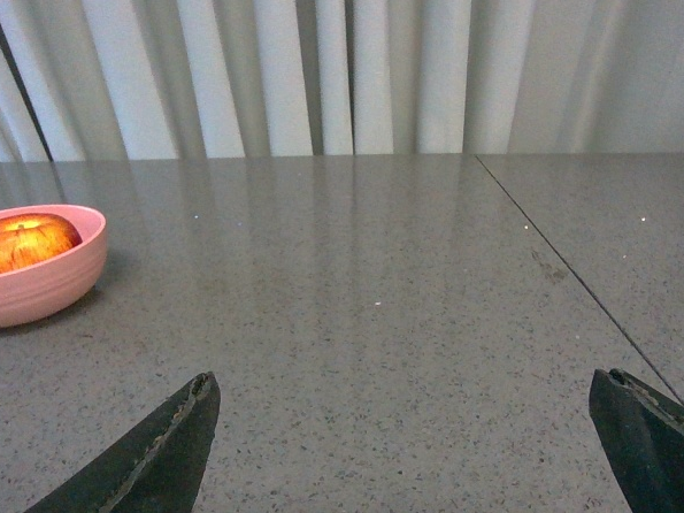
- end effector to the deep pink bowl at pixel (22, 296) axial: 16.6 cm
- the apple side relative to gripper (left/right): left
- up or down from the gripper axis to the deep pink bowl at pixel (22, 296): down
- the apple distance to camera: 31.4 cm
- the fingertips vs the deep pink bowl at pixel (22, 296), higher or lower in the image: lower
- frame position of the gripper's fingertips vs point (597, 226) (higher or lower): lower
